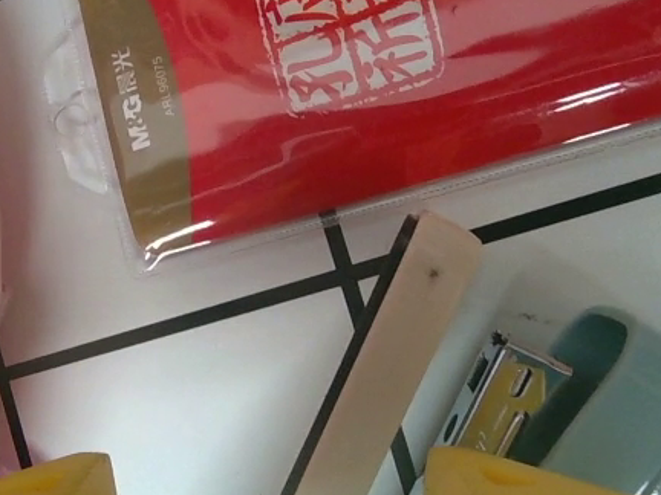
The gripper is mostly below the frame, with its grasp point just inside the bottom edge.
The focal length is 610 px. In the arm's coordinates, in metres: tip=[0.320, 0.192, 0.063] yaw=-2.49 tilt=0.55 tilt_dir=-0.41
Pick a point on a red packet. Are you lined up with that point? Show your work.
Red packet: at (308, 52)
Where the gripper would land: (329, 405)
Offset right in the picture ≈ -0.002 m
Offset up in the picture ≈ 0.080 m
Picture right, in the arm's axes = (cos(yaw), sin(yaw)) = (cos(-2.49), sin(-2.49)) = (-0.795, -0.606)
Picture up, in the arm's axes = (-sin(yaw), cos(yaw)) = (0.606, -0.795)
Move = offset right * picture right + offset up * picture up = -0.002 * (-0.795, -0.606) + 0.080 * (0.606, -0.795) = (0.050, -0.062) m
New position = tip + move = (0.320, 0.192) + (0.050, -0.062) = (0.370, 0.130) m
Length of the move = sqrt(0.050^2 + (-0.062)^2) = 0.080 m
Lined up (within 0.02 m)? 0.080 >= 0.02, so no
